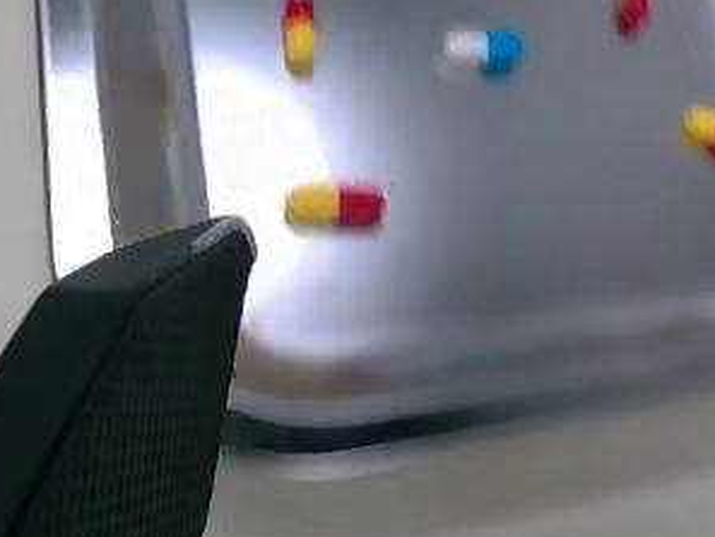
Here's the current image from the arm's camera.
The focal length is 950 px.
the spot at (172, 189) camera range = 21 centimeters.
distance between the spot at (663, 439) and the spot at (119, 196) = 12 centimeters.
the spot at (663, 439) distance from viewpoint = 20 centimeters.
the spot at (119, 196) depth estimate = 19 centimeters.
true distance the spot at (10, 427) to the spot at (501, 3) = 20 centimeters.
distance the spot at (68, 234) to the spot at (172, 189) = 3 centimeters.
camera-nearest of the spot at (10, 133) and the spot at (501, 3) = The spot at (10, 133).
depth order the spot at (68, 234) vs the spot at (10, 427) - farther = The spot at (68, 234).
